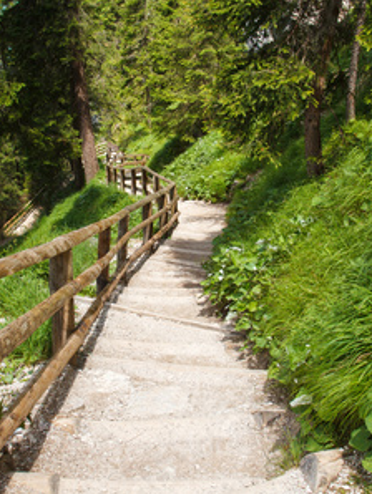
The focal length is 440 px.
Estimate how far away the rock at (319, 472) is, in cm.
242.4
